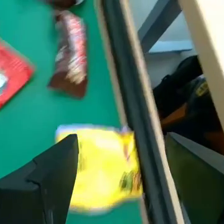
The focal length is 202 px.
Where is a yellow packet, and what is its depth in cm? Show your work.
Position in the image: (99, 168)
Endpoints: (93, 126), (107, 210)
Span in the image = sqrt((107 - 93)^2 + (210 - 126)^2) = 85 px
True span ≈ 7.7 cm
Depth = focal length * true span / span in the image = 202 * 7.7 / 85 = 18.3 cm
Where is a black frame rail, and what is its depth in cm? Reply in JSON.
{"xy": [130, 105], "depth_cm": 20.7}
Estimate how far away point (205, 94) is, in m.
0.72
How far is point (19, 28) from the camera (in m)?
0.21
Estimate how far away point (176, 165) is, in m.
0.09
